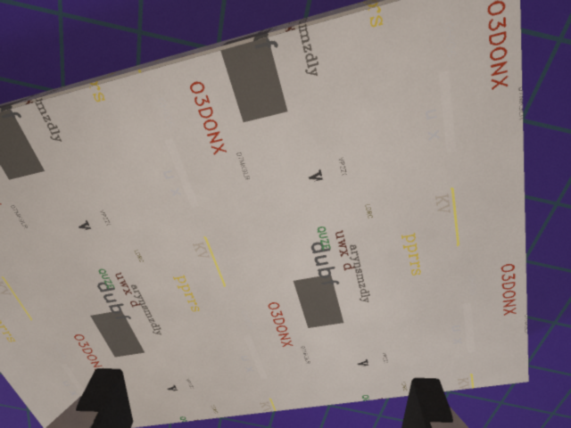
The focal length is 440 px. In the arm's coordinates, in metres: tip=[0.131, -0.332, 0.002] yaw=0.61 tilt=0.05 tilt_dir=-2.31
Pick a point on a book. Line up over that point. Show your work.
Book: at (274, 218)
Spot straight below the gripper: (289, 228)
Offset right in the picture ≈ -0.006 m
Offset up in the picture ≈ 0.004 m
Picture right, in the arm's axes = (cos(yaw), sin(yaw)) = (cos(0.61), sin(0.61)) = (0.820, 0.573)
Picture up, in the arm's axes = (-sin(yaw), cos(yaw)) = (-0.573, 0.820)
Move = offset right × picture right + offset up × picture up = -0.006 × (0.820, 0.573) + 0.004 × (-0.573, 0.820) = (-0.007, 0.000) m
Target = tip + move = (0.131, -0.332) + (-0.007, 0.000) = (0.124, -0.332) m
Length of the move = √((-0.007)² + 0.000²) = 0.007 m
Lined up already (within 0.02 m)? 0.007 < 0.02, so yes
